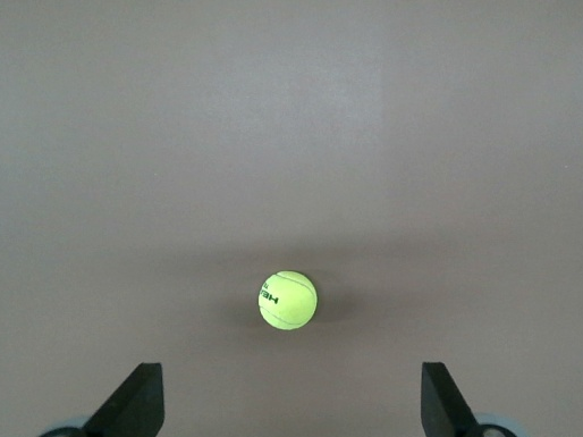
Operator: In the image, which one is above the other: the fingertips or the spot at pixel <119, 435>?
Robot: In the image, the fingertips are above the spot at pixel <119, 435>.
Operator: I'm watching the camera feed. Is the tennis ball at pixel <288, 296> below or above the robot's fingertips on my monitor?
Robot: In the photo, the tennis ball at pixel <288, 296> is above the robot's fingertips.
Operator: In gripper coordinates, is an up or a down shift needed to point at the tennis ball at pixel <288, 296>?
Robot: You'd move down.
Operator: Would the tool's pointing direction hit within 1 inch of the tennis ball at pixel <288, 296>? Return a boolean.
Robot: False
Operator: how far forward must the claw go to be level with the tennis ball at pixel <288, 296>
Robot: 30.5 centimeters ahead.
